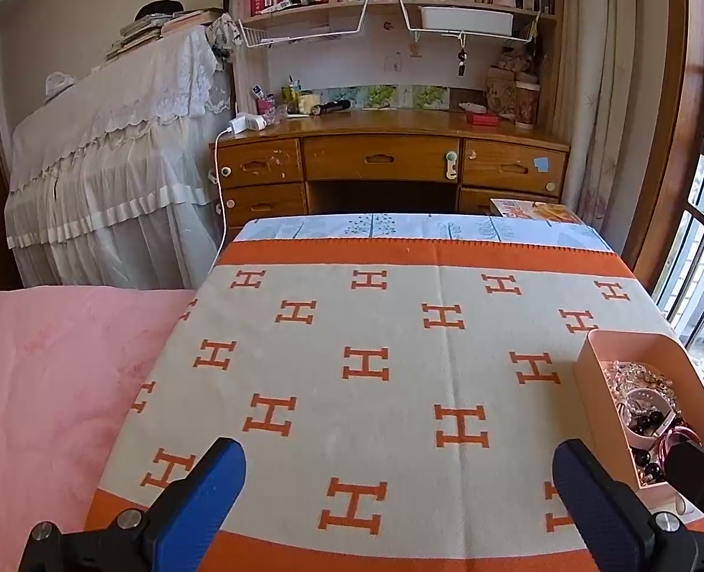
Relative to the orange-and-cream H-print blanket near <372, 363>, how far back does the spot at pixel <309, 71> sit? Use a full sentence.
Depth-wise, the spot at pixel <309, 71> exceeds the orange-and-cream H-print blanket near <372, 363> by 1075 mm.
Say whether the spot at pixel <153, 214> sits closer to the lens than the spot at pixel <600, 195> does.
No
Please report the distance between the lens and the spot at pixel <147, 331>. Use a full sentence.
The image puts the spot at pixel <147, 331> at a depth of 659 mm.
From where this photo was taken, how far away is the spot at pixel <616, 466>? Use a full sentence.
Along the camera's viewing axis, the spot at pixel <616, 466> is 204 mm out.
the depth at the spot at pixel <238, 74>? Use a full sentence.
The distance between the lens and the spot at pixel <238, 74> is 1243 mm.
